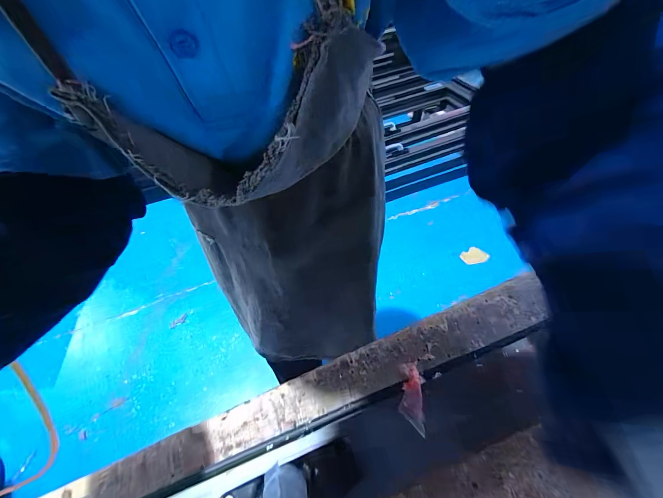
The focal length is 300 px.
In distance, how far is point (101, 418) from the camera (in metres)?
0.978

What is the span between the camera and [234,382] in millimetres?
1068

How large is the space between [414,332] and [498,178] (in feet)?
0.560

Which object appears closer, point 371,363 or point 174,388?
point 371,363

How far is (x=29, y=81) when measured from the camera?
16.9 cm

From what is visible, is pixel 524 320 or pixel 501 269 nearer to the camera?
pixel 524 320

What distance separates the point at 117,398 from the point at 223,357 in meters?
0.359

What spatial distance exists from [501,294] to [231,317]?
1.100 meters

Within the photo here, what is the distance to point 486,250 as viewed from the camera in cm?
138.7

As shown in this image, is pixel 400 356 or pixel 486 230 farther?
pixel 486 230

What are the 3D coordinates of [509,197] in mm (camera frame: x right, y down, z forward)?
(123, -36, 214)

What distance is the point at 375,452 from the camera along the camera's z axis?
24.3 centimetres

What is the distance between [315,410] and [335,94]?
10.17 inches

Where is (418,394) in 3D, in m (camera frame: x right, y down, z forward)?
(0.062, 0.102, 0.215)

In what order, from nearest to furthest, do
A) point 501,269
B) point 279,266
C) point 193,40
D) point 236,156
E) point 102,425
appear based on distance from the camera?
point 193,40
point 236,156
point 279,266
point 102,425
point 501,269

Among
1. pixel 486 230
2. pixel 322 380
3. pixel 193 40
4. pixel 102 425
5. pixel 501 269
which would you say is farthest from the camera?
pixel 486 230

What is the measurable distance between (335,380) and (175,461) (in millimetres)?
152

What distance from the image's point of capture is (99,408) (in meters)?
0.995

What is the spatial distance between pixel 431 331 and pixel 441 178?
1509 mm

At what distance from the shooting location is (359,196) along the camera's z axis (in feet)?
1.415

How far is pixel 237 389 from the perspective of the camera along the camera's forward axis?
3.450ft

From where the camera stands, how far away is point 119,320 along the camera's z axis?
1250 mm

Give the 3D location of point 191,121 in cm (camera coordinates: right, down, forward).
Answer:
(-9.4, -8.5, 20.3)
